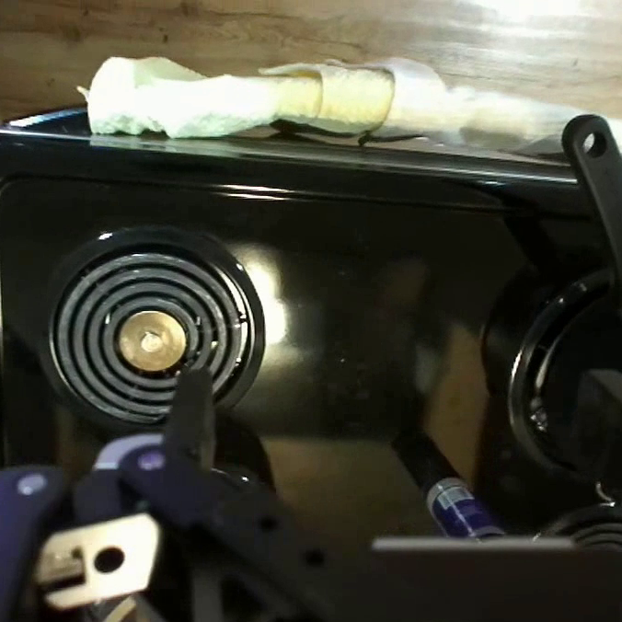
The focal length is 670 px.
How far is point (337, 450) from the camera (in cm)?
63.0
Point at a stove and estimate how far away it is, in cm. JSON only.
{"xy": [307, 265], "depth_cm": 56.7}
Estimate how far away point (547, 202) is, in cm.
58.0
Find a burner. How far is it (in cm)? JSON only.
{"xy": [155, 311], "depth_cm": 54.4}
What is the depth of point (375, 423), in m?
0.629
